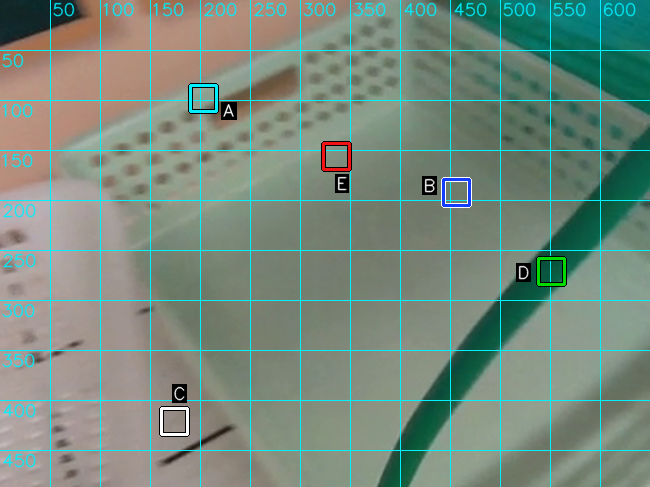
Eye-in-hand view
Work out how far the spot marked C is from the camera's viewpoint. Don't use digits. Thirty-six centimetres.
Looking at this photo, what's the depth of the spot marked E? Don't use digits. Forty-eight centimetres.
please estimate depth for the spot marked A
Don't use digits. Forty-two centimetres.
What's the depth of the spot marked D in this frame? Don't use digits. Six centimetres.
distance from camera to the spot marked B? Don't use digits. Forty-four centimetres.
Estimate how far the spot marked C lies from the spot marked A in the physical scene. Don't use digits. Nineteen centimetres.
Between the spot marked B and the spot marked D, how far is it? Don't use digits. Thirty-nine centimetres.
